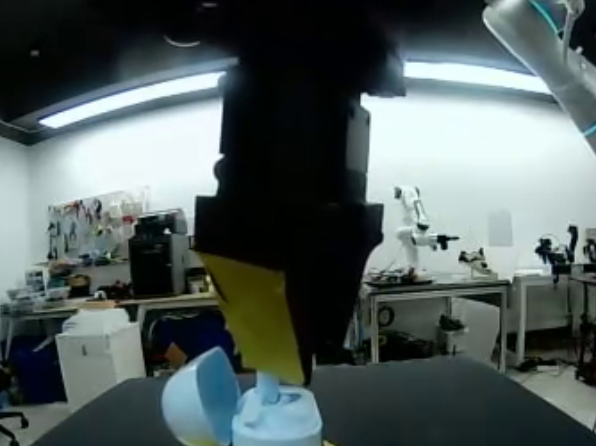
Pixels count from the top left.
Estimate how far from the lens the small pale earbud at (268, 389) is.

4.0 inches

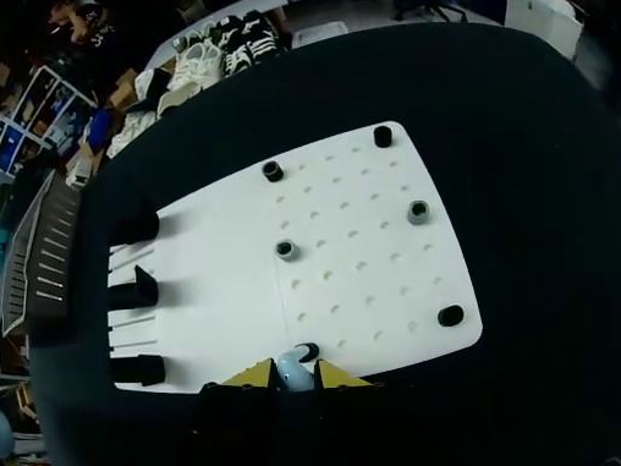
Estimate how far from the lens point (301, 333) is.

5.5 inches

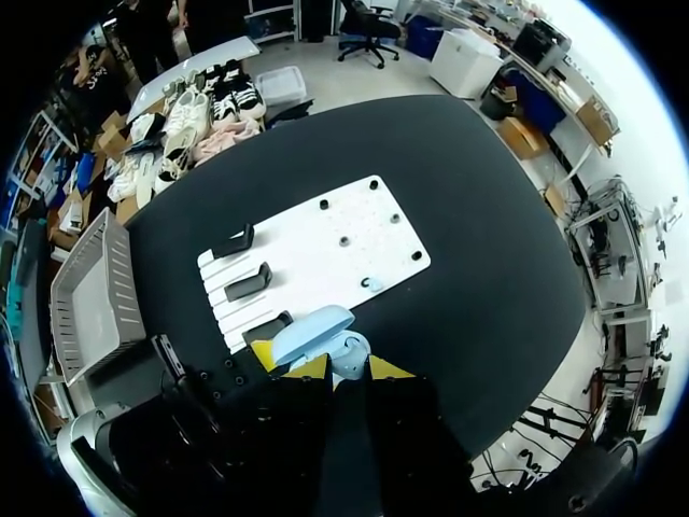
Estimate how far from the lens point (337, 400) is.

10.3 inches

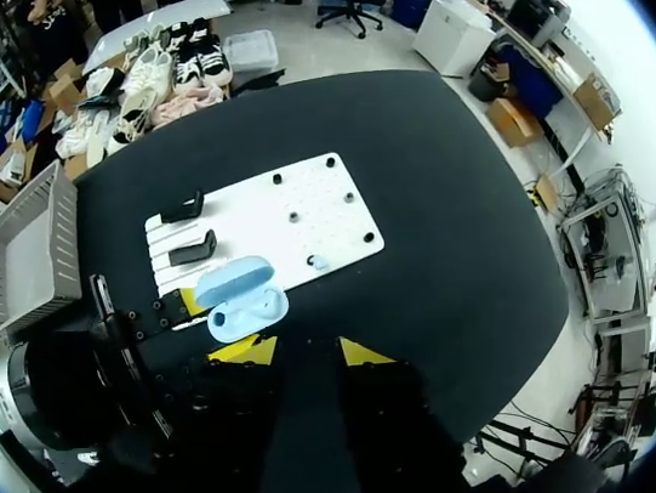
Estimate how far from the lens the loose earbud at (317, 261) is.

11.1 inches

